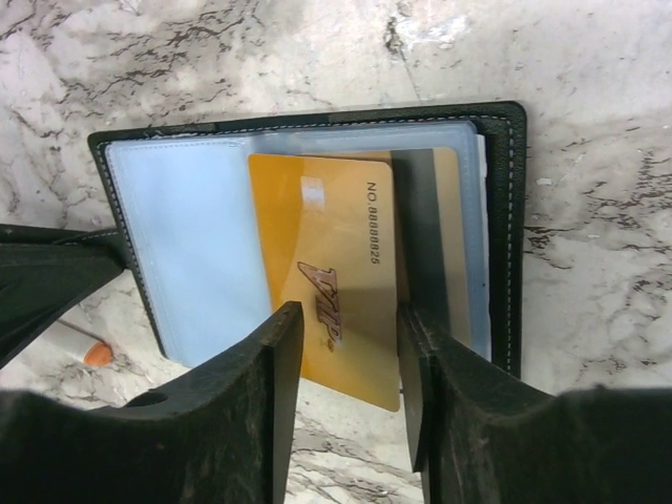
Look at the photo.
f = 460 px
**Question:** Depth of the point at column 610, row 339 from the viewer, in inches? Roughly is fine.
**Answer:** 5 in

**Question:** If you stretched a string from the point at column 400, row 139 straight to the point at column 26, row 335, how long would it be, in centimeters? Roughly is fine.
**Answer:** 18 cm

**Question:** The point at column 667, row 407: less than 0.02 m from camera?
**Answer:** no

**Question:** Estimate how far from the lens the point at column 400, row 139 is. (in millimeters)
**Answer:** 131 mm

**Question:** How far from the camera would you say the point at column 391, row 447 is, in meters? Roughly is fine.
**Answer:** 0.19 m

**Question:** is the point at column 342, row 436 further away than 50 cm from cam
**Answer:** no

